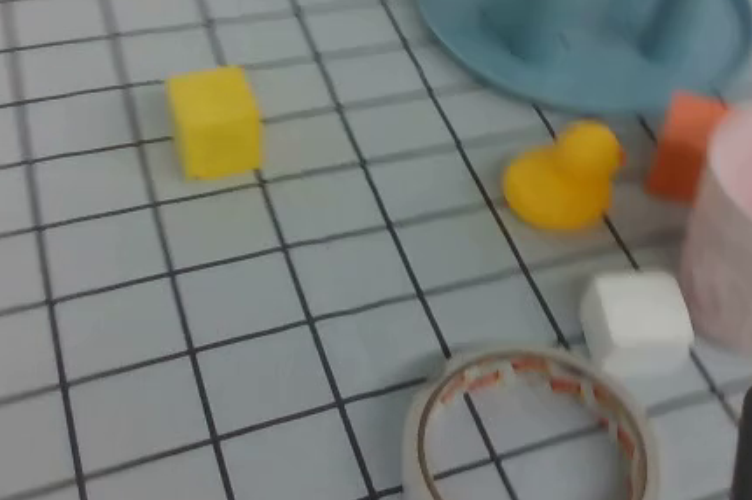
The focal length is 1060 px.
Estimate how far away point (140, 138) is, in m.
0.50
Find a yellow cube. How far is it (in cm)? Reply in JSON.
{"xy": [215, 119], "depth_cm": 46.3}
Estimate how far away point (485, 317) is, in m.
0.45
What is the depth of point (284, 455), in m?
0.39
